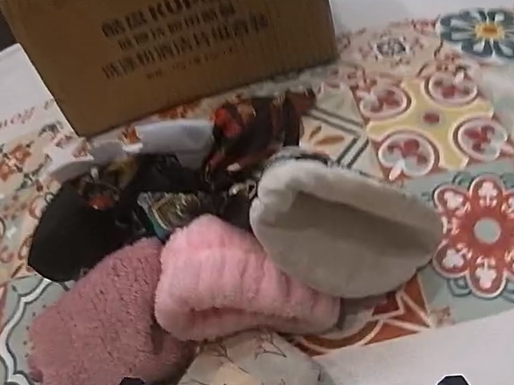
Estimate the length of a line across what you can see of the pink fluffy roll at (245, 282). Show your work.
True size ≈ 4.6 cm
Opposite edges: (242, 230), (248, 330)
Size in the image = √((248 - 242)² + (330 - 230)²) = 100 px
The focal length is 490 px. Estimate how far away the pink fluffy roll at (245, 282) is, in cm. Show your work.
Depth = focal length · true size / size in the image = 490 · 4.6 / 100 = 22.5 cm
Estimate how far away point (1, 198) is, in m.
0.372
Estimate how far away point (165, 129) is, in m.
0.264
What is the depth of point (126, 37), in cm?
31.2
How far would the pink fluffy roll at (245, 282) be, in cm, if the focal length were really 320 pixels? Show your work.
Depth = focal length · true size / size in the image = 320 · 4.6 / 100 = 14.7 cm
